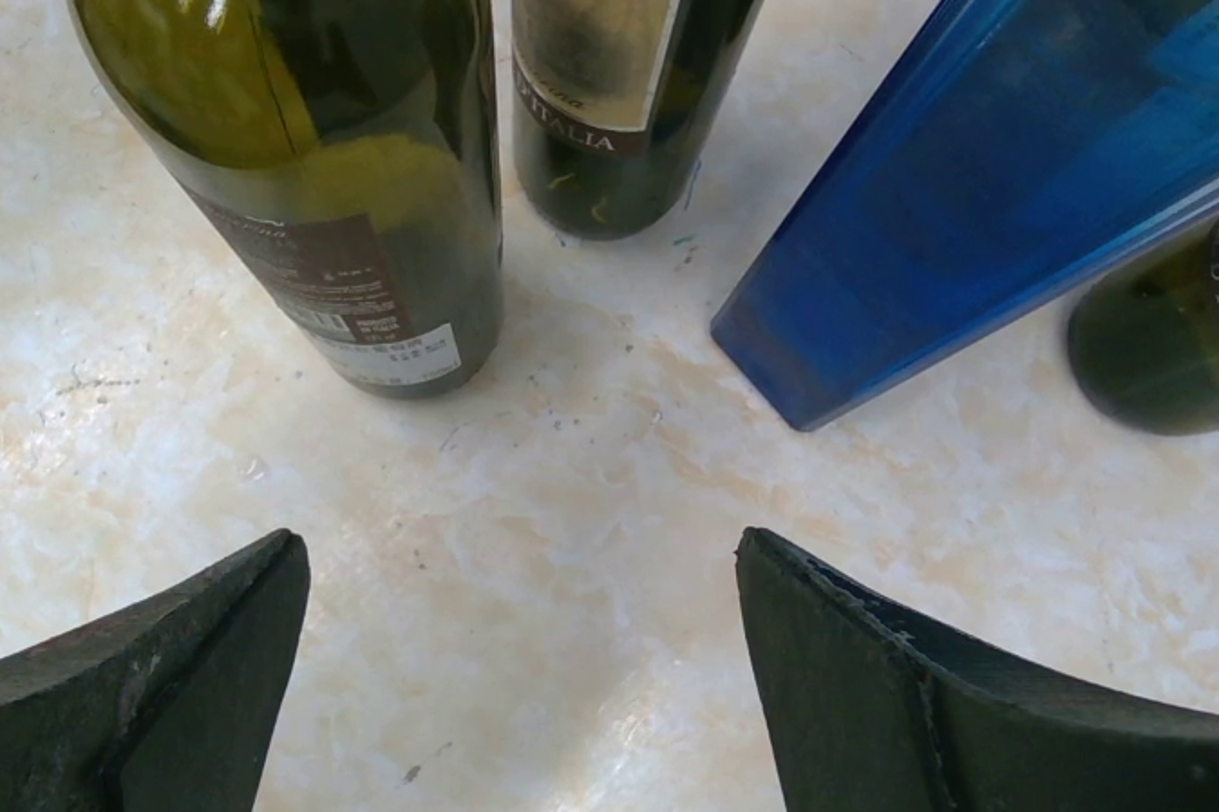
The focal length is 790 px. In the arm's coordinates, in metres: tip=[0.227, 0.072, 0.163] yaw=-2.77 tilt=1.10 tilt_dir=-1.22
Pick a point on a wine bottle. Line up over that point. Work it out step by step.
Wine bottle: at (1189, 330)
Going straight down, the gripper lands at: (509, 584)
Gap right in the image ≈ 0.229 m
Gap up in the image ≈ 0.084 m
Image right, in the arm's axes = (cos(yaw), sin(yaw)) = (cos(-2.77), sin(-2.77)) = (-0.932, -0.363)
Image up, in the arm's axes = (-sin(yaw), cos(yaw)) = (0.363, -0.932)
Move = gap right × image right + gap up × image up = 0.229 × (-0.932, -0.363) + 0.084 × (0.363, -0.932) = (-0.183, -0.161) m
New position = tip + move = (0.227, 0.072) + (-0.183, -0.161) = (0.044, -0.089) m
Length of the move = √((-0.183)² + (-0.161)²) = 0.244 m
Lined up before the move (within 0.02 m)? 0.244 ≥ 0.02, so no
